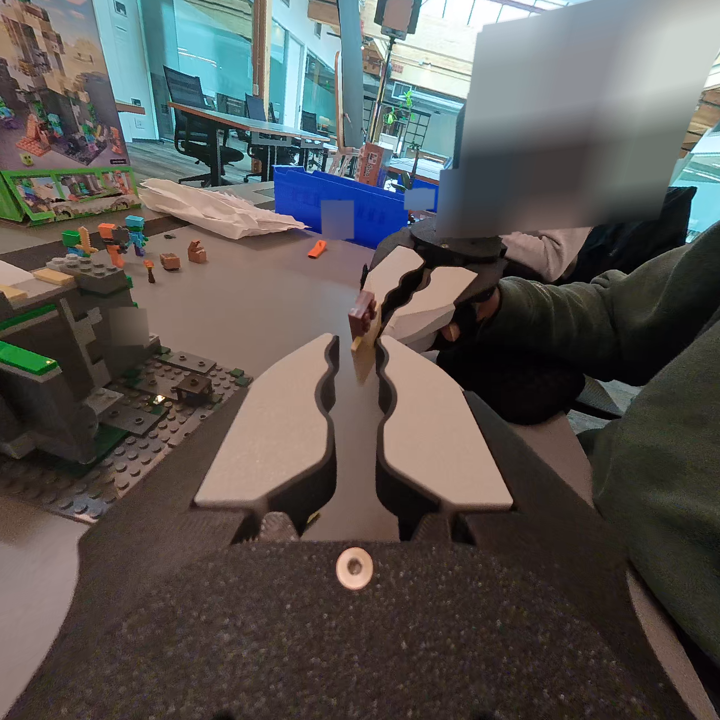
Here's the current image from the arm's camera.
How far does the spot at x=605, y=386 lie from the point of view of this shot? (Unit: centimeters) Answer in JSON.

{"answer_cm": 176.3}

How far does the spot at x=161, y=407 lie from the point of view of this shot? (Unit: centimeters) Answer in JSON.

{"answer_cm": 20.4}

How far does the blue bin near x=303, y=195 lie from the point of view of this shot? (Unit: centimeters) Answer in JSON.

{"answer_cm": 61.3}

How far does the white bag near x=218, y=210 lie from the point of view of this shot? (Unit: centimeters) Answer in JSON.

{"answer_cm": 50.3}

How far does the studded baseplate near x=156, y=436 lie from the point of view of this shot? (Unit: centimeters) Answer in JSON.

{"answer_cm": 18.8}

How far does the tan plate near x=359, y=347 lie from the point of view of this shot? (Unit: centimeters) Answer in JSON.

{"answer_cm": 15.0}

The tan plate near x=359, y=347 from the white bag near x=218, y=210, distance? (Unit: centimeters) Answer in JSON.

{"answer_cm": 48.8}

